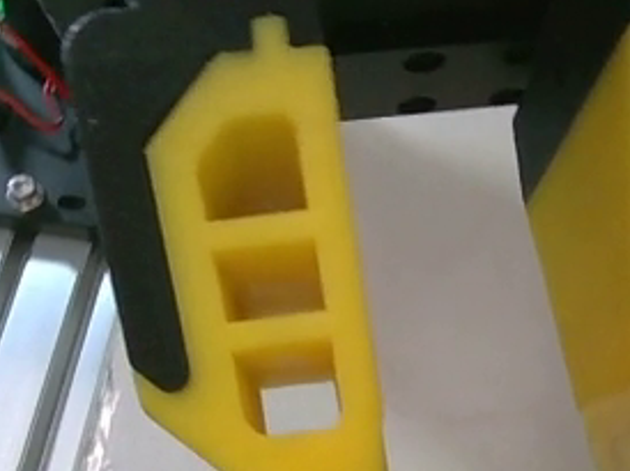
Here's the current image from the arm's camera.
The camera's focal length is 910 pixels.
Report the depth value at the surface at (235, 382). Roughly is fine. 10 cm
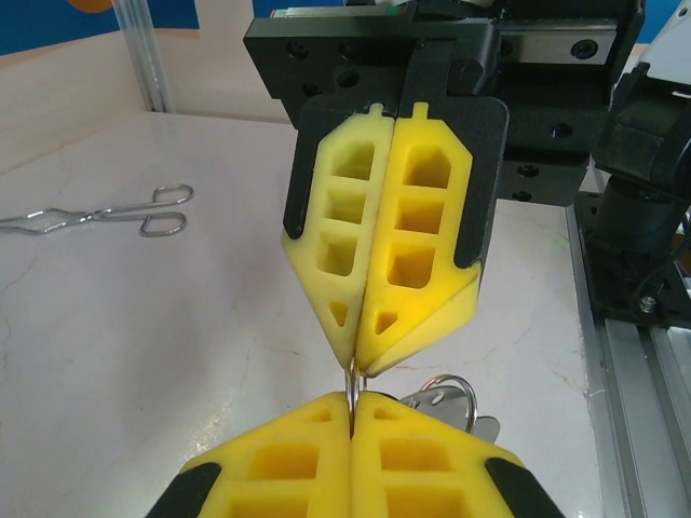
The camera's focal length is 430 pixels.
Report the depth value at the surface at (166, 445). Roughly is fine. 25 cm
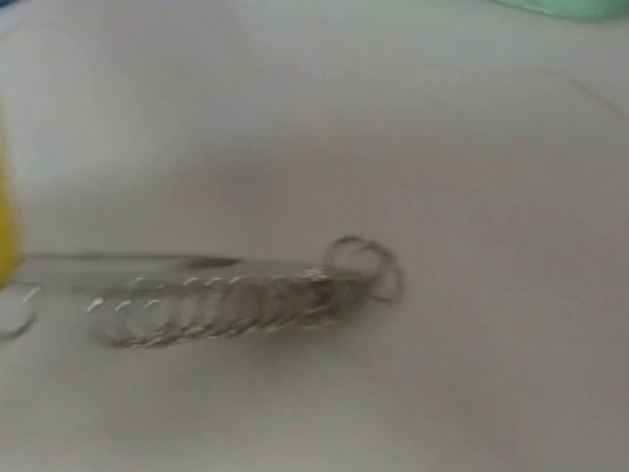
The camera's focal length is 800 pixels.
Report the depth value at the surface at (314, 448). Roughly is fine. 26 cm
